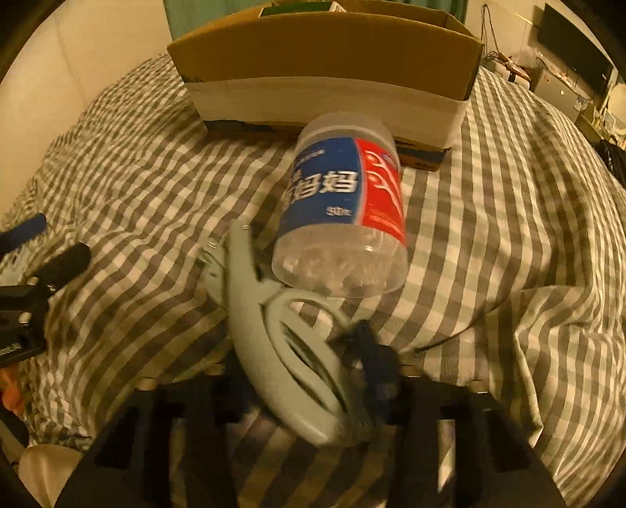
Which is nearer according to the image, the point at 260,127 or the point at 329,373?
the point at 329,373

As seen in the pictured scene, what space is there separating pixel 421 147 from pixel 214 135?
0.18m

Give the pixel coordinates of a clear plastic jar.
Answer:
[344,211]

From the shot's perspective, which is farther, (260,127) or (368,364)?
(260,127)

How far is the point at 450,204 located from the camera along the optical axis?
0.14 m

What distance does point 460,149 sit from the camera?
15.9 centimetres

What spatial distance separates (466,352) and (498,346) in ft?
0.07

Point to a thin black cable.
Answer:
[470,324]

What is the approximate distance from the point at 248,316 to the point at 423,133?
14.8cm

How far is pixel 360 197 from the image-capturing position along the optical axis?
87 mm

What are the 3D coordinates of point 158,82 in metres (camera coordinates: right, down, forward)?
(-0.292, -0.340, 0.287)

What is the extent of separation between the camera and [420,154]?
14.6 centimetres

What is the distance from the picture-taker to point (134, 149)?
0.612 ft

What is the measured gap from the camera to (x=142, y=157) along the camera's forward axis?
17.9 cm

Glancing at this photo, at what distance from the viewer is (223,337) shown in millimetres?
113

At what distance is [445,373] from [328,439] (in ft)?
0.22

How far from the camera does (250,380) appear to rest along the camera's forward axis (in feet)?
0.26

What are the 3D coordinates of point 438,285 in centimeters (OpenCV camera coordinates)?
(6.8, 1.3, 11.8)

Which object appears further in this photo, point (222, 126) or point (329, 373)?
point (222, 126)
